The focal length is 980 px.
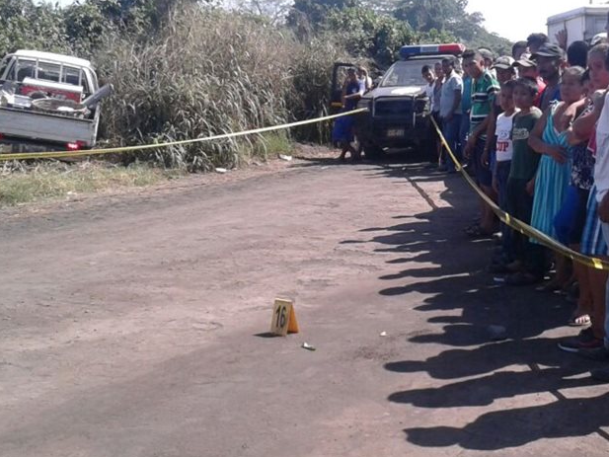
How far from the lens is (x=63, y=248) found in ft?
36.0

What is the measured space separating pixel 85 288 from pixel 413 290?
115 inches

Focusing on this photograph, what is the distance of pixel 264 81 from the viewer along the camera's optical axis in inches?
837

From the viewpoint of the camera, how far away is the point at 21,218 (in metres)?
13.1

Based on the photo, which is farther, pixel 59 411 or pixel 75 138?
pixel 75 138

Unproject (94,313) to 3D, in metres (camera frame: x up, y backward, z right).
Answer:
(-0.68, -8.07, -1.67)

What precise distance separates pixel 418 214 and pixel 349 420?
7.62 meters

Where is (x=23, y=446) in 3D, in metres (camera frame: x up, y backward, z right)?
(-1.14, -5.31, -1.46)

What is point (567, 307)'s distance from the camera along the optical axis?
7794 millimetres

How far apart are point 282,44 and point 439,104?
749cm

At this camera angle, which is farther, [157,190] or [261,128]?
[261,128]

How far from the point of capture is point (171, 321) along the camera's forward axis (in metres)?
7.78

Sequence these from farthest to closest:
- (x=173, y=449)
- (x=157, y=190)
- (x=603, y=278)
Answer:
(x=157, y=190) > (x=603, y=278) > (x=173, y=449)

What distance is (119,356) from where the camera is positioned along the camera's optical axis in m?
6.88

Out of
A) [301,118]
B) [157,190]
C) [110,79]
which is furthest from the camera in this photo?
[301,118]

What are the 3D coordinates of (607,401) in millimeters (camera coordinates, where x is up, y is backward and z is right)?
(-1011, -5560, 1765)

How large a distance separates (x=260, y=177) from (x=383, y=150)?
13.9ft

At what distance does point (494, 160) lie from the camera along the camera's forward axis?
965 cm

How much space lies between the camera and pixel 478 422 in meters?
5.34

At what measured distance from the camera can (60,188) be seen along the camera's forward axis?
15.1 m

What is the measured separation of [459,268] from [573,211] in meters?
2.62

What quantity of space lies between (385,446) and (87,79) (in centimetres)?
1537

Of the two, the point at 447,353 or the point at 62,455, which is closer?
the point at 62,455
